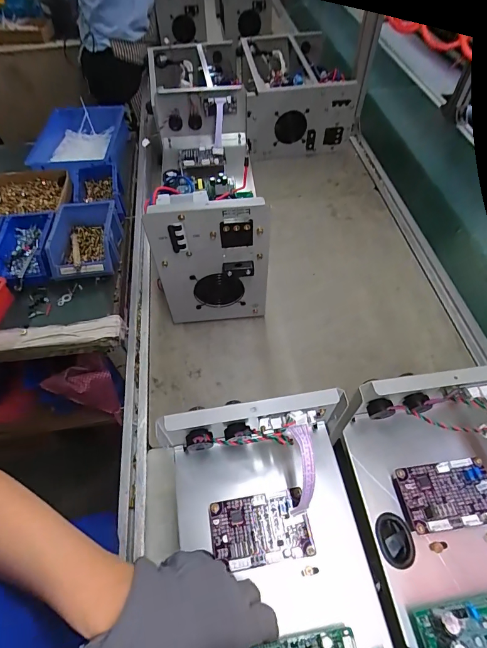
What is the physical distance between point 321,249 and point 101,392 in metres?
0.615

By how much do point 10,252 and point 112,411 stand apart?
435 mm

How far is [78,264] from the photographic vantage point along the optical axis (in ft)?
2.363

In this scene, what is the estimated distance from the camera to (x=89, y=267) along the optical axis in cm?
71.7

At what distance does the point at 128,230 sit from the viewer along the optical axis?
2.831 feet

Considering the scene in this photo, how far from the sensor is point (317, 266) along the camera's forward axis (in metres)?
0.793

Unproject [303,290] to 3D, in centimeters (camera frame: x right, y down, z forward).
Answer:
(12.8, -7.2, 75.7)

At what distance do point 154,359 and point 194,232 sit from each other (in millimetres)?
272

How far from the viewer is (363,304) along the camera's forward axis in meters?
0.733

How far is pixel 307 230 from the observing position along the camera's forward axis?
85.2 cm

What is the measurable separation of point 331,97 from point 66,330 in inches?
33.22

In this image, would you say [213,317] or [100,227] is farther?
[100,227]

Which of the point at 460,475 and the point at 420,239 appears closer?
the point at 460,475

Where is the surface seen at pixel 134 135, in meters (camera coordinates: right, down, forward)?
(-0.339, -0.587, 1.103)

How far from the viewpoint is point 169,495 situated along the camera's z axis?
533 millimetres

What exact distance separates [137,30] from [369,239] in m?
1.081

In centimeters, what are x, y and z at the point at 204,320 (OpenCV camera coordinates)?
(-7.6, -0.7, 70.0)

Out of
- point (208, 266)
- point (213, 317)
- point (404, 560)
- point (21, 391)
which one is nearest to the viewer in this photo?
point (404, 560)

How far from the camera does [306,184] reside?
3.097 ft

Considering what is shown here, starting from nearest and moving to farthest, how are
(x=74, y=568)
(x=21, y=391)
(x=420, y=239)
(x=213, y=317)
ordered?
(x=74, y=568) < (x=213, y=317) < (x=420, y=239) < (x=21, y=391)

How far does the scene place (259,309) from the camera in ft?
2.252

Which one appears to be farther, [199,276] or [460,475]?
[199,276]

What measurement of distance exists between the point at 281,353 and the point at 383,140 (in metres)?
0.725
